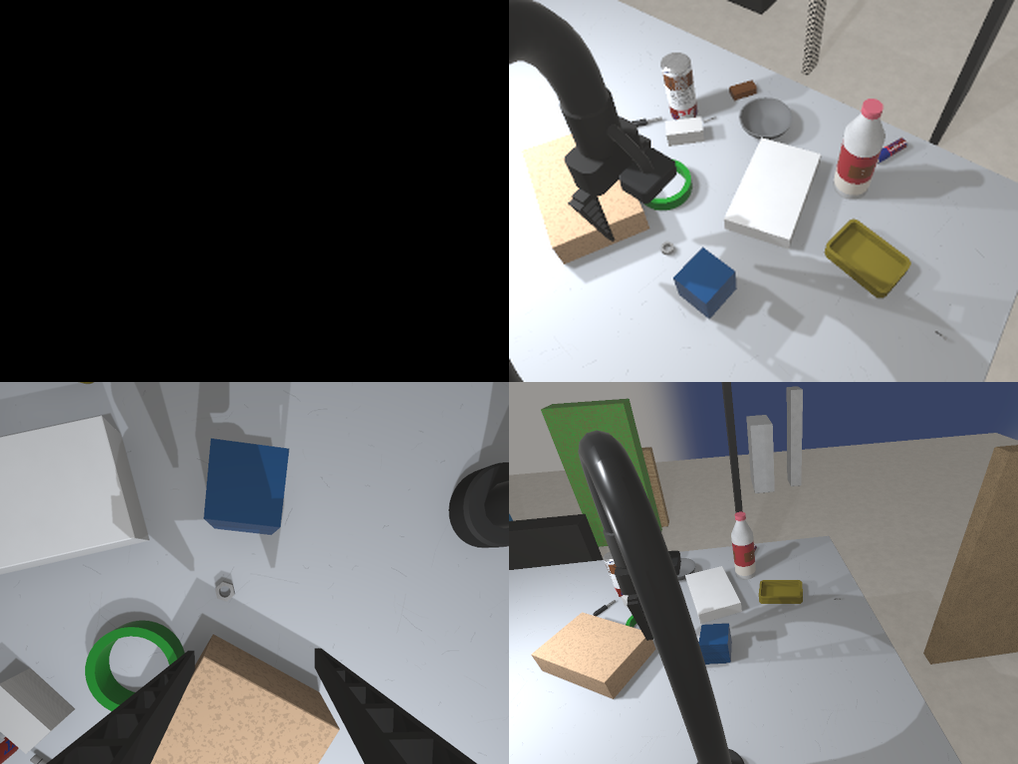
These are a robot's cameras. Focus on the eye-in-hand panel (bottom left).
How far is the box at (245, 714) from where the picture was taken?
(A) 134 millimeters
(B) 90 millimeters
(C) 297 millimeters
(D) 200 millimeters
(D)

Tell me: the cube at (245, 487) or the nut at (221, 595), which is nearer the camera?
(A) the nut
(B) the cube
(B)

Is the block at (30, 709) in excess of 100 millimeters from the lens?
(A) No
(B) Yes
(B)

Give me the range from the camera to point (298, 564).
(A) 465 millimeters
(B) 250 millimeters
(C) 1608 millimeters
(D) 865 millimeters
(B)

